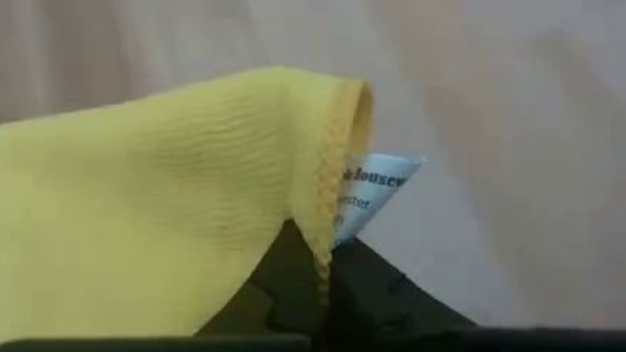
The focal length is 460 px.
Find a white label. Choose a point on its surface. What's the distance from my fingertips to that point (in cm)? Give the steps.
Where the fingertips would meet: at (309, 237), depth ≈ 10.9 cm
White label: at (379, 179), depth ≈ 9.4 cm
Ahead = object depth − fingertip depth = 9.4 − 10.9 = -1.5 cm
Right of the fingertips ≈ 1.3 cm
Down from the fingertips ≈ -1.4 cm
Straight-line distance = √(ahead² + right² + down²) = √((-1.5)² + 1.3² + (-1.4)²) = 2.4 cm
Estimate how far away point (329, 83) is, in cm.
10.4
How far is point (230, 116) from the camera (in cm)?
11.7
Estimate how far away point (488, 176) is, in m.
0.148
